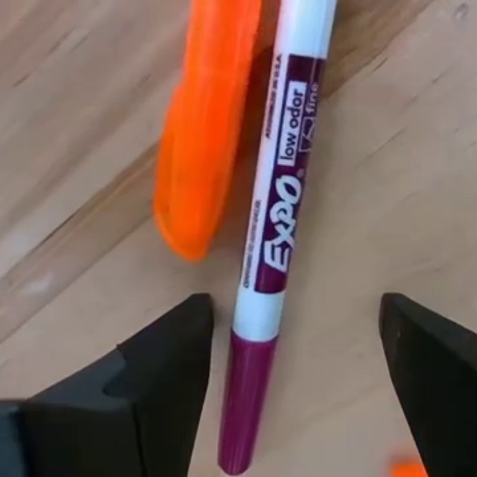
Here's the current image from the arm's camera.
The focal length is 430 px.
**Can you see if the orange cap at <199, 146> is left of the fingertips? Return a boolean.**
true

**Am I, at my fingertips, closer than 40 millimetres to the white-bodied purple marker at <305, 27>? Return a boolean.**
false

